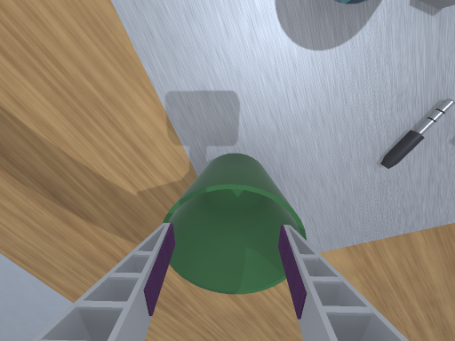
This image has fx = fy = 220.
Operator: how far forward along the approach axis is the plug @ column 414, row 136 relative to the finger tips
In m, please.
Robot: 0.077
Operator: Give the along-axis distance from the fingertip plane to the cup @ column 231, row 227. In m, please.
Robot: 0.069
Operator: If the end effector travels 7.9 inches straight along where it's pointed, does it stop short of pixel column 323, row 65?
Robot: nope
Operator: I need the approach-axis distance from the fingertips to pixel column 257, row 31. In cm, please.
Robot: 8.9
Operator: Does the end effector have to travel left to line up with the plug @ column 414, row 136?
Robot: nope
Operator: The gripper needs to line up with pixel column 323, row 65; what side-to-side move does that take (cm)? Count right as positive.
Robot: 7.1
